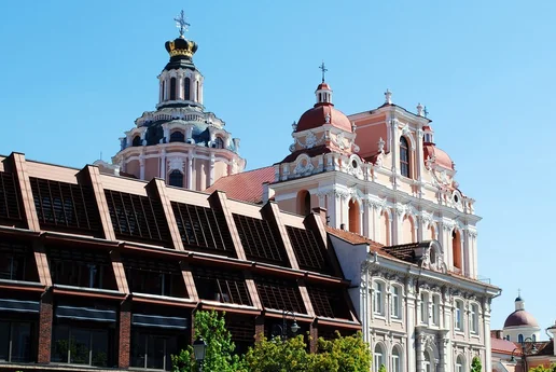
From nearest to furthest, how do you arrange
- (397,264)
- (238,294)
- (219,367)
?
(219,367)
(238,294)
(397,264)

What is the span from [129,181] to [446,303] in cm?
2670

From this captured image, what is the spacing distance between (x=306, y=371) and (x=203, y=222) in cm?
1161

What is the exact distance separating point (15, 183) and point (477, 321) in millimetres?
38744

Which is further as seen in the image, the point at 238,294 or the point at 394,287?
the point at 394,287

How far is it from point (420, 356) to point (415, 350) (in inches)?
18.6

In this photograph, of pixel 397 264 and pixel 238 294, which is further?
pixel 397 264

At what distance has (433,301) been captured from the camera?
228 feet

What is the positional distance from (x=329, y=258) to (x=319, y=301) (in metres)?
4.10

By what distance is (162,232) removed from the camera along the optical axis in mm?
52624

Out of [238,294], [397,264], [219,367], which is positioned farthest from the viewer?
[397,264]

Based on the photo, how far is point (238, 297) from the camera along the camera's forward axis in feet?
178

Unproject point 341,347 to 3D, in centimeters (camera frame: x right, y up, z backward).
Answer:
(295, -757, -4916)

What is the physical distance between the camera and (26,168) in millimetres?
48929

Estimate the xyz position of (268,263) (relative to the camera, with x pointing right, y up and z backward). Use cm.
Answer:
(-50, -425, -5748)

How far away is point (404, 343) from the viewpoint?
6539cm

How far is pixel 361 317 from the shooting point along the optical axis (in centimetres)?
6130

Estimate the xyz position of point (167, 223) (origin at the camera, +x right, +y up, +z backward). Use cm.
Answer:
(-556, -190, -5282)

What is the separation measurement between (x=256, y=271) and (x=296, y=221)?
26.0 feet

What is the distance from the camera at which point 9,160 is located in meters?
48.8

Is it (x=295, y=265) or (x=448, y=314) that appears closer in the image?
(x=295, y=265)

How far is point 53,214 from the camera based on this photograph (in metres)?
48.6

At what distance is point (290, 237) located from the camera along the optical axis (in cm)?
6088
